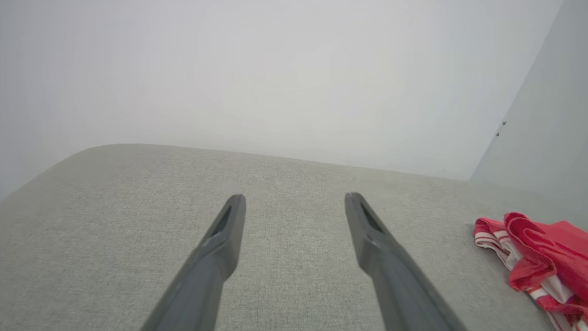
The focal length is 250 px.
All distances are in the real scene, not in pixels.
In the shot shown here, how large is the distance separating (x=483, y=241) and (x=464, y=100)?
0.490 metres

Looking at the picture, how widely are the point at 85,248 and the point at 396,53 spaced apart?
676 mm

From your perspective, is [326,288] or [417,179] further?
[417,179]

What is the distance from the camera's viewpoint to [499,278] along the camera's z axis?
285 mm

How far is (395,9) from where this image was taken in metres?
0.541

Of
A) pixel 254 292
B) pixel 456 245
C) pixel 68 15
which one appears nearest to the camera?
pixel 254 292

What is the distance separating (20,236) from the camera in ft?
0.835

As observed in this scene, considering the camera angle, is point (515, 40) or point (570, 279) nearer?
point (570, 279)

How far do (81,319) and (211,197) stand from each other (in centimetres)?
18.3

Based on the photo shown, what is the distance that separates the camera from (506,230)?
29.7cm

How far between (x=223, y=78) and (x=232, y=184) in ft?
1.083

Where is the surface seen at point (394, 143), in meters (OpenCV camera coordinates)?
(0.291, -0.065, 0.717)

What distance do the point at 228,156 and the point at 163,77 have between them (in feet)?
0.936

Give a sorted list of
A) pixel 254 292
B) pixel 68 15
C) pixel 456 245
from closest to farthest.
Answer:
1. pixel 254 292
2. pixel 456 245
3. pixel 68 15

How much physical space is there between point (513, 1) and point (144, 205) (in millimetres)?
861

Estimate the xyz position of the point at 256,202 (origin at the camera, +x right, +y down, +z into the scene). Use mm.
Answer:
(-52, 51, 347)

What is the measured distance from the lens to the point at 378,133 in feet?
2.296

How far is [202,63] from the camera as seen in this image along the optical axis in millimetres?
576

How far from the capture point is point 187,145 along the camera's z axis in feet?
2.174

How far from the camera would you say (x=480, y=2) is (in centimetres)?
54.4

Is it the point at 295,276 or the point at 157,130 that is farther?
the point at 157,130

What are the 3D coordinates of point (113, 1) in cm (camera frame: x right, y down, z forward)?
(-36.6, -33.2, 48.7)

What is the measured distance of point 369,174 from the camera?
18.92 inches
